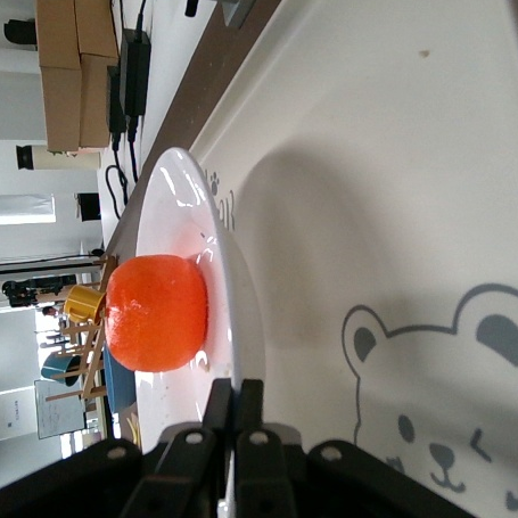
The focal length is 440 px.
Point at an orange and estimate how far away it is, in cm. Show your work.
Position in the image: (156, 315)
Opposite edges: (155, 255), (155, 371)
Span in the image = 371 - 255 = 116 px
Actual span ≈ 6.6 cm
Distance = focal length × actual span / span in the image = 440 × 6.6 / 116 = 25.0 cm
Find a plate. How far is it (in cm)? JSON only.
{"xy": [181, 224], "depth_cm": 27.5}
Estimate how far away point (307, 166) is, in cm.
22.9
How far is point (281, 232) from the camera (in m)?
0.260
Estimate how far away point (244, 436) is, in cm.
11.9
